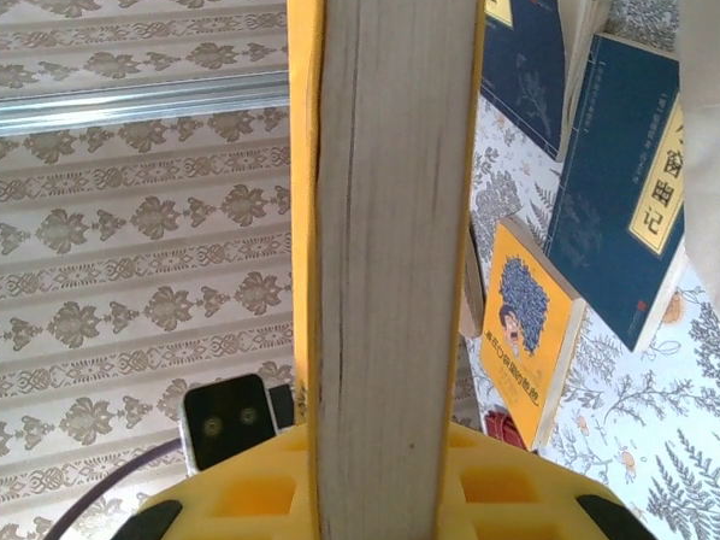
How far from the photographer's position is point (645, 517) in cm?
35.9

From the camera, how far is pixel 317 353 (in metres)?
0.050

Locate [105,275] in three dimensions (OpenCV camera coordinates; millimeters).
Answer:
(-380, 8, 707)

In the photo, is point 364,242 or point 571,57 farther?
point 571,57

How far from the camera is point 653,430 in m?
0.335

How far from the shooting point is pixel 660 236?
0.924 feet

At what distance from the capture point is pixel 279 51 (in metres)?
0.683

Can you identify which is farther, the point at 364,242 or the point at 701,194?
the point at 701,194

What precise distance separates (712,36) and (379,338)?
26.5 cm

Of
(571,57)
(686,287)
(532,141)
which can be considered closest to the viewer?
(686,287)

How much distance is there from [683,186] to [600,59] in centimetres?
11.2

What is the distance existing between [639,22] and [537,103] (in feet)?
0.355

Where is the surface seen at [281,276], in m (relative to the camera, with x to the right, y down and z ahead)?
(-0.124, 0.010, 0.745)

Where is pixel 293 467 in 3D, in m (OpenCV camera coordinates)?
(-0.010, 0.030, 0.072)

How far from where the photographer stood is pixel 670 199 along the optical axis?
0.270 metres

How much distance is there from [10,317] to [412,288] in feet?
2.669

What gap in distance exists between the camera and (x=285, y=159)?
2.498 feet

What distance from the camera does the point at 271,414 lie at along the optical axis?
0.247 meters

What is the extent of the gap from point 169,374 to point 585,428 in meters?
0.567

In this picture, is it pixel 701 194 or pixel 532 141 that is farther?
pixel 532 141

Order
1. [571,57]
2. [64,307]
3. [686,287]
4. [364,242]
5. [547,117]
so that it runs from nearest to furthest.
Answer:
[364,242], [686,287], [571,57], [547,117], [64,307]

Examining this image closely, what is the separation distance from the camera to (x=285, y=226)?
2.469 feet

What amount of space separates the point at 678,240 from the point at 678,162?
46 millimetres
